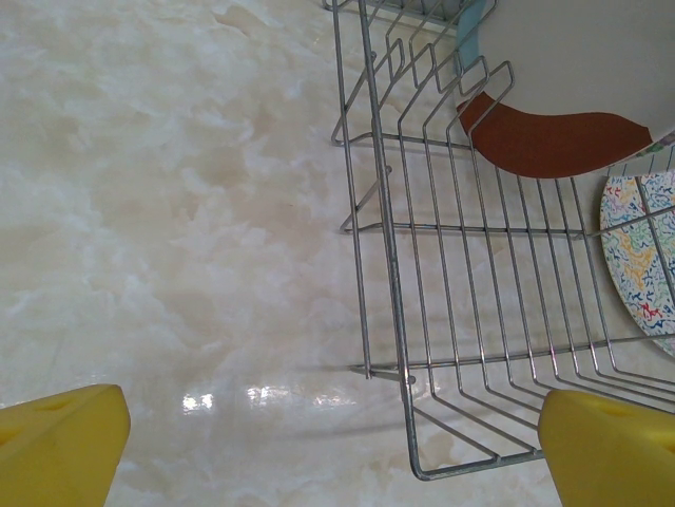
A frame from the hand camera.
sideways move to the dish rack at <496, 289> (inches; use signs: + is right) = 6
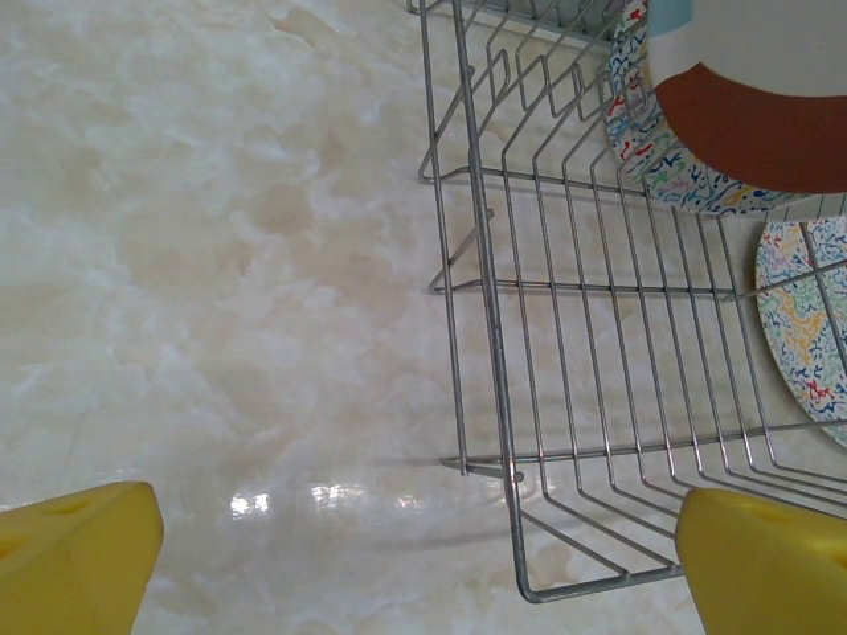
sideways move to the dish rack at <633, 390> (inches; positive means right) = 6
